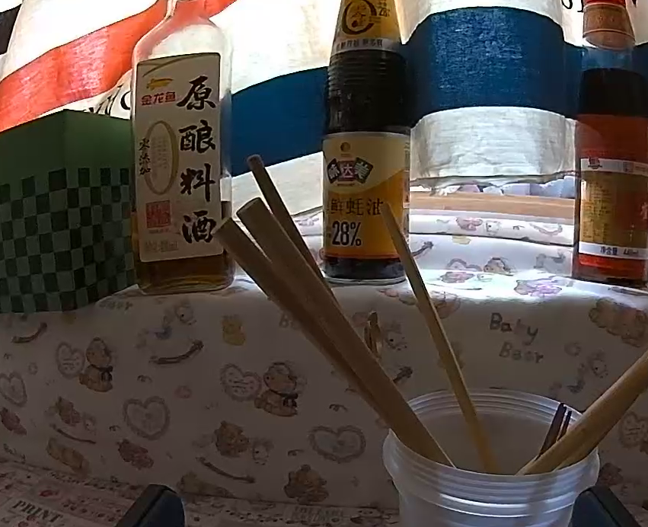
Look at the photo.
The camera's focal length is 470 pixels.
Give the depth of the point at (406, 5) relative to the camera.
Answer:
28.6 centimeters.
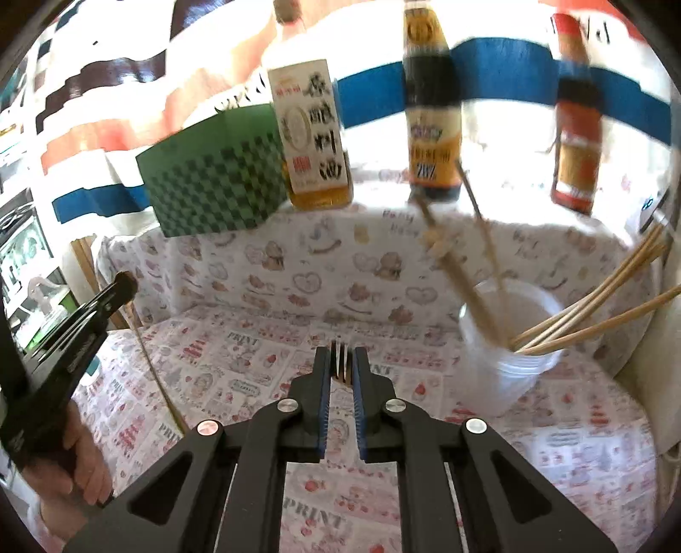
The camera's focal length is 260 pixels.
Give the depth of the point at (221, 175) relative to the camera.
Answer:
22.6 centimeters.
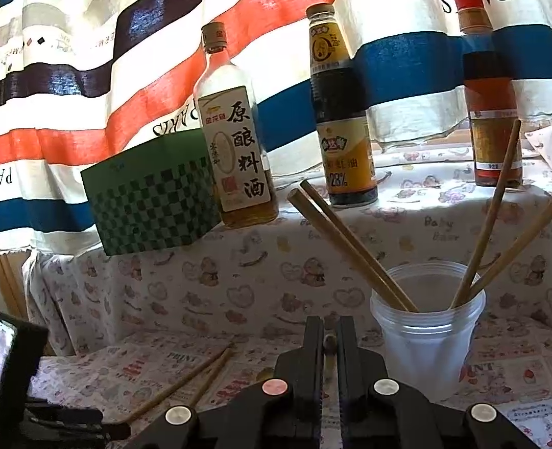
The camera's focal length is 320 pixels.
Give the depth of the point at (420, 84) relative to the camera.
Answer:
25.3 centimeters.
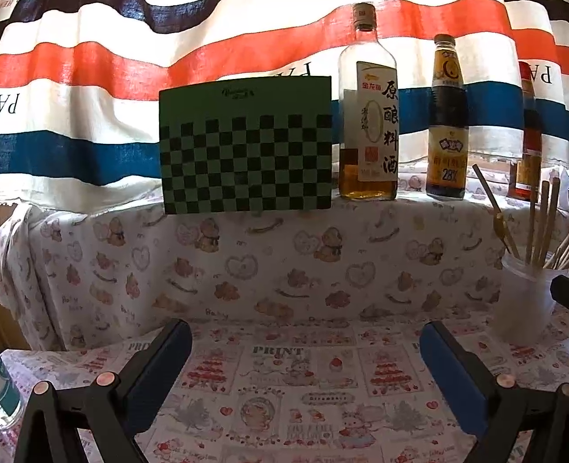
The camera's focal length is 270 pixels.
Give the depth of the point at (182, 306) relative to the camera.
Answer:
31.1 centimeters.
